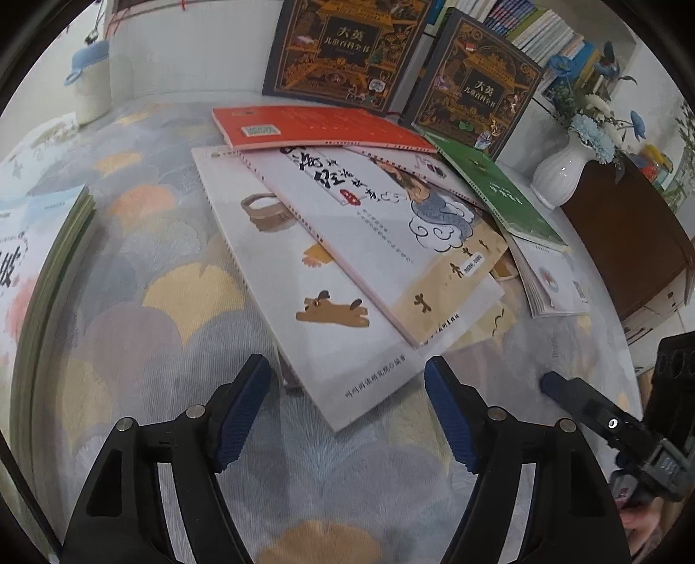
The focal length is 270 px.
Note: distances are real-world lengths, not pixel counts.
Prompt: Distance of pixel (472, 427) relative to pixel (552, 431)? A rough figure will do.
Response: 1 inch

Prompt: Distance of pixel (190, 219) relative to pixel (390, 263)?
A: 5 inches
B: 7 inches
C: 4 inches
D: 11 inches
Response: A

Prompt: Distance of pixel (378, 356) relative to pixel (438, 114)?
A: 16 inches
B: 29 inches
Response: A

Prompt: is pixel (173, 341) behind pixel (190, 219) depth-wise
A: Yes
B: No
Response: B

